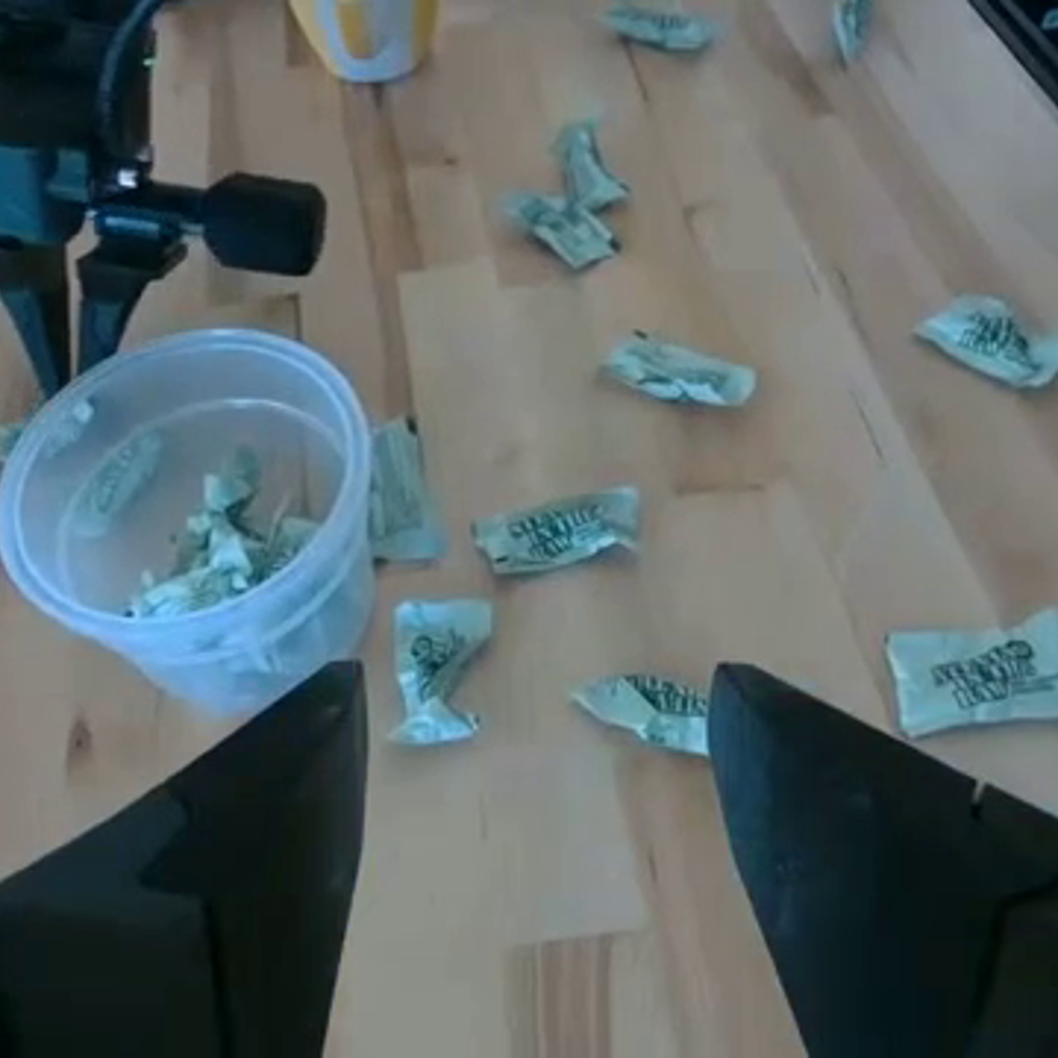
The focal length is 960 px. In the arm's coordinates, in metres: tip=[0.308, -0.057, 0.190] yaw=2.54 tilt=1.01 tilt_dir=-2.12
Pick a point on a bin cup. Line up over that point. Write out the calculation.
Bin cup: pixel (183, 515)
Spot straight below the gripper: (550, 1030)
Gap right in the picture ≈ -0.116 m
Gap up in the picture ≈ 0.155 m
Picture right, in the arm's axes = (cos(yaw), sin(yaw)) = (cos(2.54), sin(2.54)) = (-0.824, 0.566)
Picture up, in the arm's axes = (-sin(yaw), cos(yaw)) = (-0.566, -0.824)
Move = gap right × picture right + gap up × picture up = -0.116 × (-0.824, 0.566) + 0.155 × (-0.566, -0.824) = (0.008, -0.193) m
Goal = tip + move = (0.308, -0.057) + (0.008, -0.193) = (0.316, -0.250) m
Length of the move = √(0.008² + (-0.193)²) = 0.193 m
Lined up before the move (within 0.02 m)? 0.193 ≥ 0.02, so no
